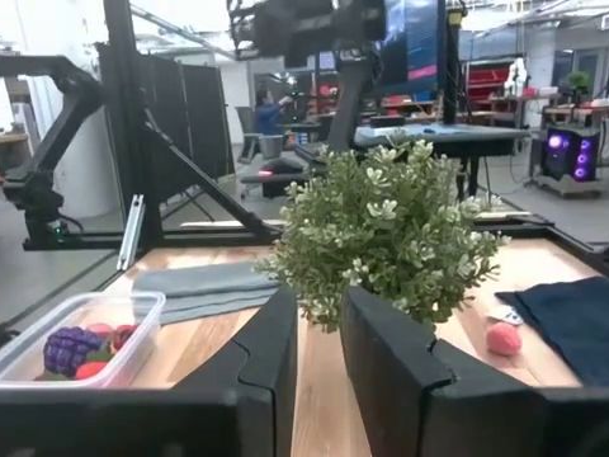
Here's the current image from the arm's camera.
deeper object, the spot at 209,312 vs the spot at 229,358 - the spot at 209,312
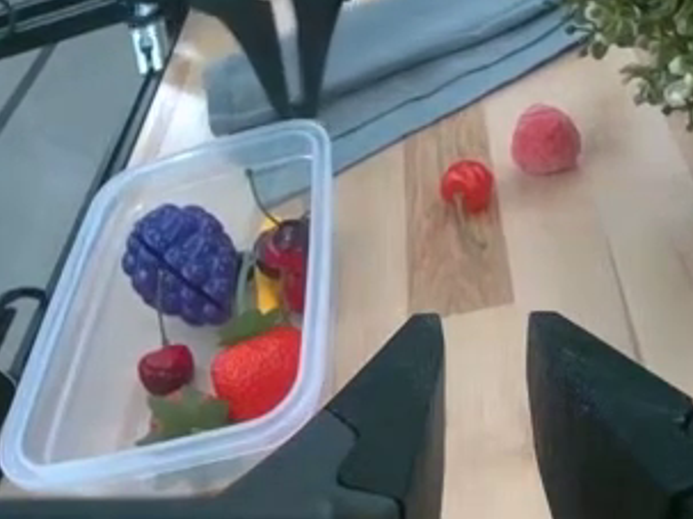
deeper object, the spot at 652,389 vs the spot at 561,122 - the spot at 561,122
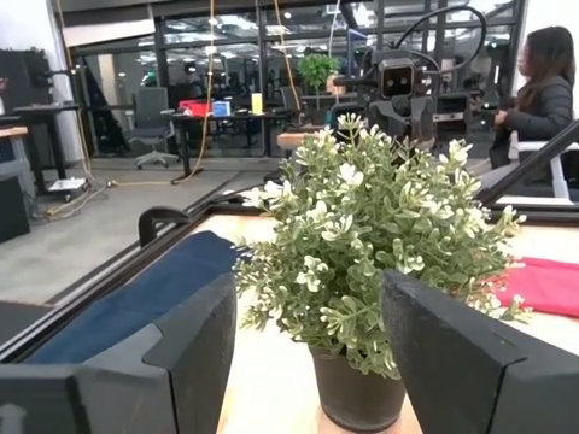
deeper object, the spot at 220,236 vs the spot at 397,66 - the spot at 220,236
